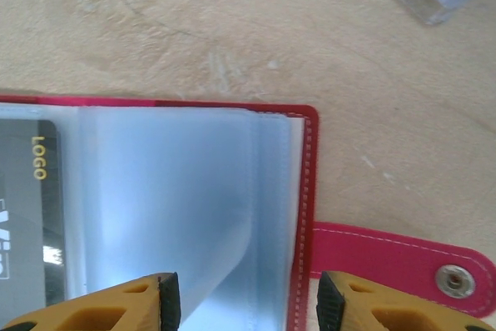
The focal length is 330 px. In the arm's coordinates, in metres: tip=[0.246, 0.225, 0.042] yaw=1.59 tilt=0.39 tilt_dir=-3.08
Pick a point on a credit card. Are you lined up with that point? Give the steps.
Credit card: pixel (24, 273)
Spot straight below the gripper: (250, 257)
Gap right in the picture ≈ -0.084 m
Gap up in the picture ≈ -0.006 m
Picture right, in the arm's axes = (cos(yaw), sin(yaw)) = (cos(1.59), sin(1.59)) = (-0.019, 1.000)
Picture up, in the arm's axes = (-sin(yaw), cos(yaw)) = (-1.000, -0.019)
Move = gap right * picture right + gap up * picture up = -0.084 * (-0.019, 1.000) + (-0.006) * (-1.000, -0.019) = (0.008, -0.084) m
Goal = tip + move = (0.246, 0.225) + (0.008, -0.084) = (0.254, 0.141) m
Length of the move = sqrt(0.008^2 + (-0.084)^2) = 0.084 m
Lined up (within 0.02 m)? 0.084 >= 0.02, so no
